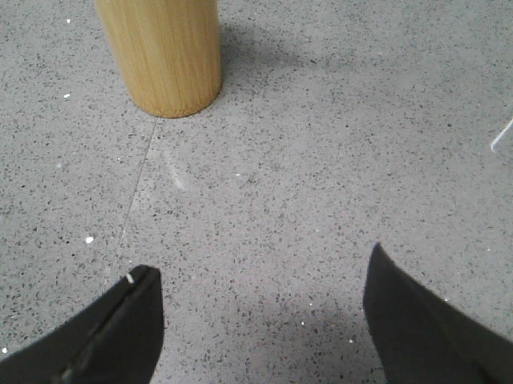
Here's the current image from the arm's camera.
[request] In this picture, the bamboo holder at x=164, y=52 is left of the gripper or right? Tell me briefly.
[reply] It's left for the bamboo holder.
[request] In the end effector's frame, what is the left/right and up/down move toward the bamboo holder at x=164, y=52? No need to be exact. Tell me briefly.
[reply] It's 6 cm left and 6 cm up.
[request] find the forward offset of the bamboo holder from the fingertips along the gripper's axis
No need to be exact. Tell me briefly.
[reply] That'd be 18 cm.
